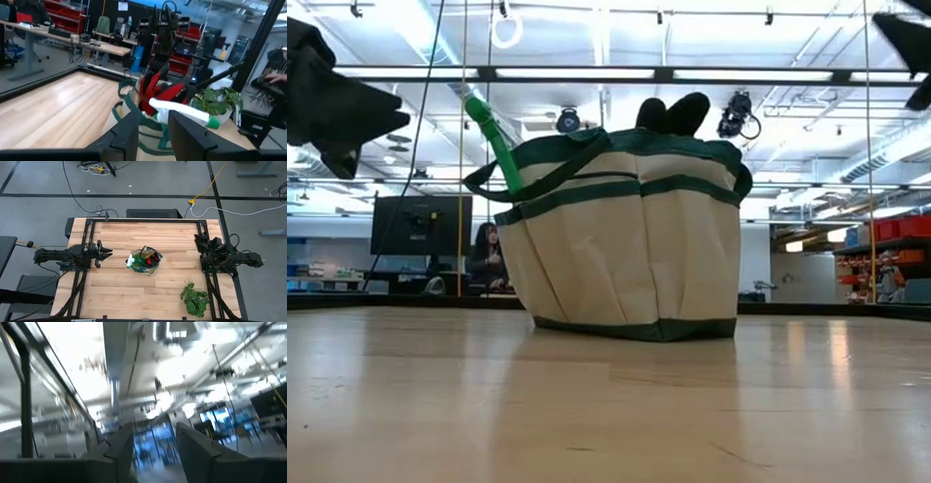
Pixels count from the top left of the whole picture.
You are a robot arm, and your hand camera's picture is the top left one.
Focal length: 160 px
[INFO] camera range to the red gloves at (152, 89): 32cm
